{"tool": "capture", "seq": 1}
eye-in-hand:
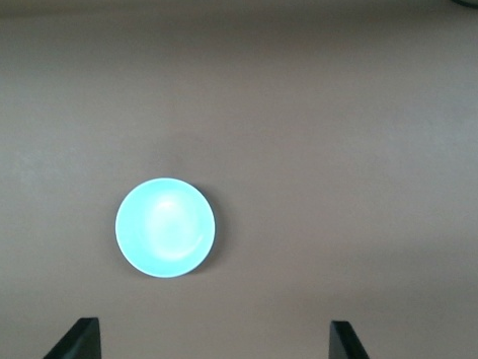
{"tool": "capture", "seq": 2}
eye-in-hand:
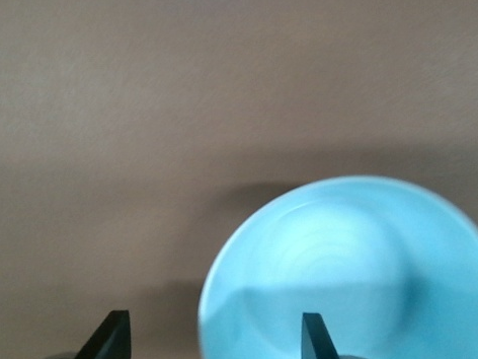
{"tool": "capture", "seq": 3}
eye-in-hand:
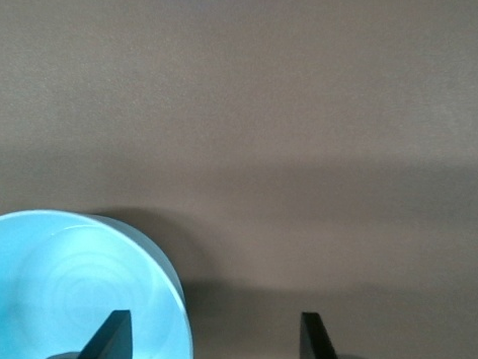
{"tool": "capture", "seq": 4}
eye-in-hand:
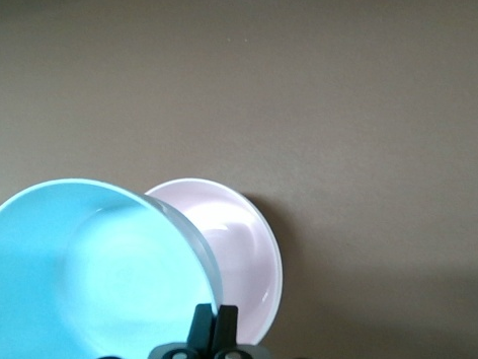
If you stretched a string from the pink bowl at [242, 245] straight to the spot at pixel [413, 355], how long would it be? ~13 centimetres
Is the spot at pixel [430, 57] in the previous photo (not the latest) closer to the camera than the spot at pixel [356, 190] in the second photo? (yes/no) no
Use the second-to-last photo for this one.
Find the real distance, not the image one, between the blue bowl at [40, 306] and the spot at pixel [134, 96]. ~12 centimetres
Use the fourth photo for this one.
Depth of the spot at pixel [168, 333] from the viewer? ~19 centimetres
